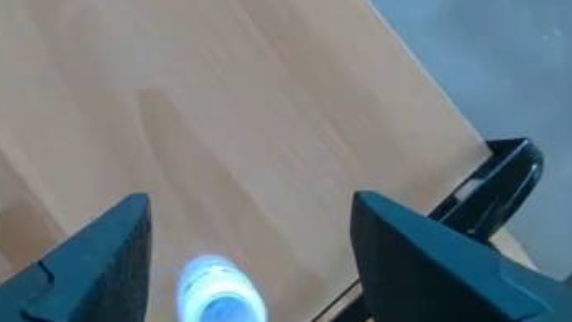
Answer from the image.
Of the two, the spot at [232, 247] and the spot at [456, 63], the farther is the spot at [456, 63].
The photo places the spot at [341, 86] at a depth of 28.2 cm.
Straight-line distance, the spot at [232, 247] to the spot at [521, 278]: 20.1 cm.
Judging by eye, the spot at [521, 278] is 7.6 cm from the camera.
The camera is separated from the spot at [255, 110] by 27.0 cm.
For the spot at [549, 4] versus the spot at [2, 23], closer to the camera is the spot at [2, 23].
Going straight from the spot at [549, 4] to the spot at [456, 63] covers 32.3 cm.
distance from the spot at [2, 23] to the spot at [341, 86] is roughly 17.3 cm
